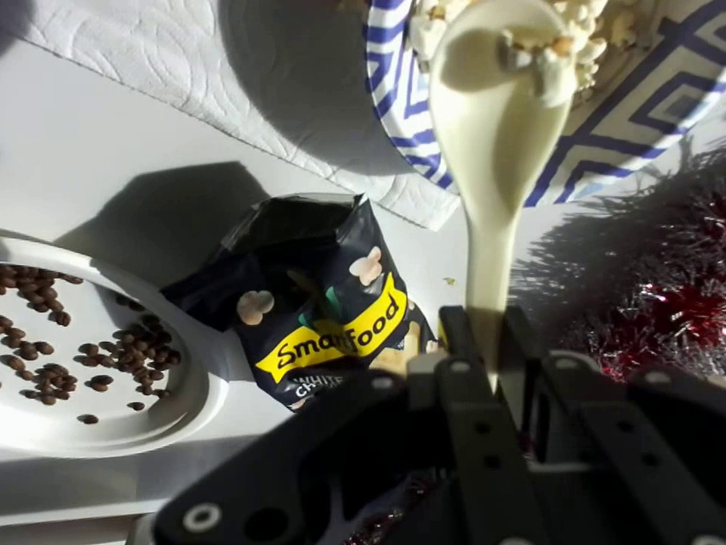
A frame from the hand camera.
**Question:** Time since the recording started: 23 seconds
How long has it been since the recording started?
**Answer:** 23 seconds

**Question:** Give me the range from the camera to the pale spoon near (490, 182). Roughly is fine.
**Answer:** 15 cm.

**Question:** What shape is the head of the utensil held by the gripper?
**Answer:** Oval

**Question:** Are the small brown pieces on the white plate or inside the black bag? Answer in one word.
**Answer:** Plate

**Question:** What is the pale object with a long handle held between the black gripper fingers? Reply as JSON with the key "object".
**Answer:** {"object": "spoon"}

